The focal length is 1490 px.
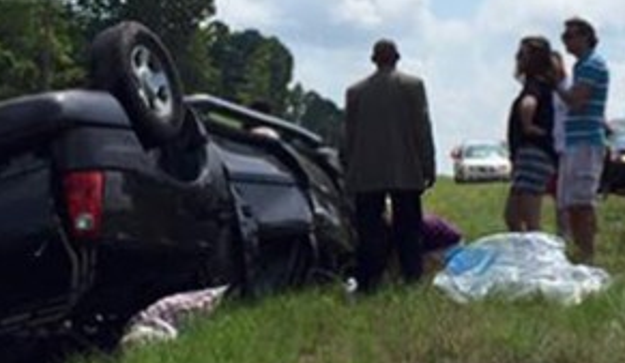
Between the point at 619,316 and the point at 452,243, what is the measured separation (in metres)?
4.40

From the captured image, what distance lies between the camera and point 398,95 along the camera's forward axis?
373 inches

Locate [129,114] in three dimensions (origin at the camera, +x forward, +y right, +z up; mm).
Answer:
(7484, -918, 335)

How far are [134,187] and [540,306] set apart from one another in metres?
2.02

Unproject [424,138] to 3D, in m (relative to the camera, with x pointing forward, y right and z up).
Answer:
(9.38, 0.70, 0.27)

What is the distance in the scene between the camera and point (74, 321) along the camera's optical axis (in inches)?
293

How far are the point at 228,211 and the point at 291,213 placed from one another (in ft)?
3.23

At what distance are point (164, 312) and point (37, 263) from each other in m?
0.68

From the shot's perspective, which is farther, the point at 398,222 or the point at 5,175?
the point at 398,222

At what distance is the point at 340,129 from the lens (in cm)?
1034

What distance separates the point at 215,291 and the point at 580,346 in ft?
8.99

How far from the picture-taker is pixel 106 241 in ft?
23.1

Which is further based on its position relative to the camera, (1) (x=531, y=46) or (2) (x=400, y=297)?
(1) (x=531, y=46)

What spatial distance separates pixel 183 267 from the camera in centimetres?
774

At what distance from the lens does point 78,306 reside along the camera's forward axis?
23.6 feet

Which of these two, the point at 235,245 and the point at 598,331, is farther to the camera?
the point at 235,245

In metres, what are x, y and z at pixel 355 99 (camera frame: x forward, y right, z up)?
(9.55, 0.28, 0.52)

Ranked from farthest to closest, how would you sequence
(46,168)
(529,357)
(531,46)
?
(531,46), (46,168), (529,357)

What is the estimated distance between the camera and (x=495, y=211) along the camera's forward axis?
57.4 ft

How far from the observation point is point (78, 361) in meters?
6.97

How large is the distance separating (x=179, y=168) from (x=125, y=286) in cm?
68

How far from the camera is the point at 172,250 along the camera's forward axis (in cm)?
754

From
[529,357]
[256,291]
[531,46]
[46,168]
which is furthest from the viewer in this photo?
[531,46]
